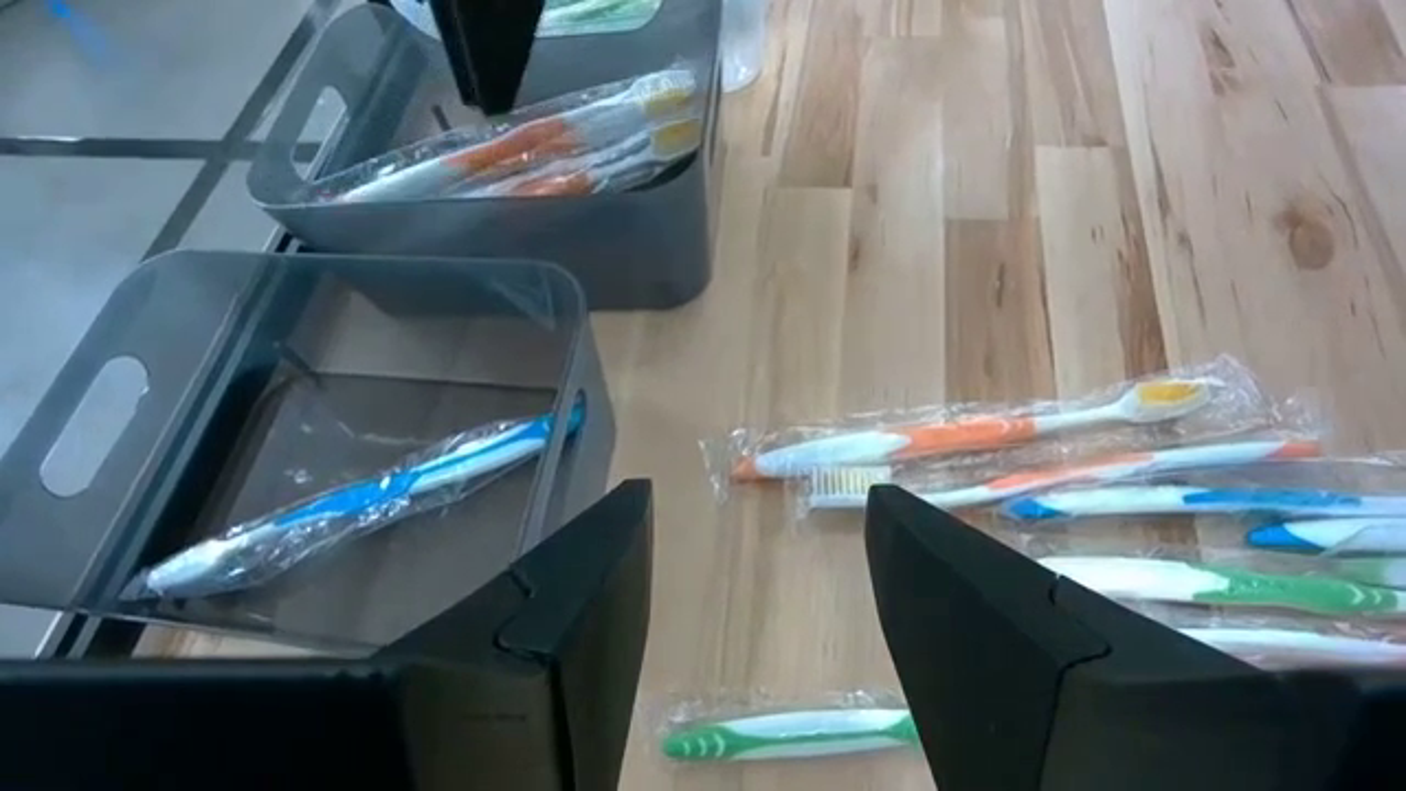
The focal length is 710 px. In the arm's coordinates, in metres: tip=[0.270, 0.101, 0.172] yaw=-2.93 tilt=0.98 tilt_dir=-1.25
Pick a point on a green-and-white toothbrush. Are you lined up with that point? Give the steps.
Green-and-white toothbrush: pixel (831, 732)
Going straight down, the gripper lands at: (821, 733)
Gap right in the image ≈ 0.004 m
Gap up in the image ≈ 0.000 m
Image right, in the arm's axes = (cos(yaw), sin(yaw)) = (cos(-2.93), sin(-2.93)) = (-0.978, -0.210)
Image up, in the arm's axes = (-sin(yaw), cos(yaw)) = (0.210, -0.978)
Move = gap right × image right + gap up × image up = 0.004 × (-0.978, -0.210) + 0.000 × (0.210, -0.978) = (-0.004, -0.001) m
Goal = tip + move = (0.270, 0.101) + (-0.004, -0.001) = (0.266, 0.100) m
Length of the move = √((-0.004)² + (-0.001)²) = 0.004 m
Lined up (within 0.02 m)? 0.004 < 0.02, so yes
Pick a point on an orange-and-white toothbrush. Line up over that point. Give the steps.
Orange-and-white toothbrush: pixel (1165, 398)
Going straight down, the gripper lands at: (821, 733)
Gap right in the image ≈ 0.143 m
Gap up in the image ≈ 0.112 m
Image right, in the arm's axes = (cos(yaw), sin(yaw)) = (cos(-2.93), sin(-2.93)) = (-0.978, -0.210)
Image up, in the arm's axes = (-sin(yaw), cos(yaw)) = (0.210, -0.978)
Move = gap right × image right + gap up × image up = 0.143 × (-0.978, -0.210) + 0.112 × (0.210, -0.978) = (-0.116, -0.140) m
Goal = tip + move = (0.270, 0.101) + (-0.116, -0.140) = (0.154, -0.039) m
Length of the move = √((-0.116)² + (-0.140)²) = 0.182 m
Already lined up (within 0.02 m)? 0.182 ≥ 0.02, so no
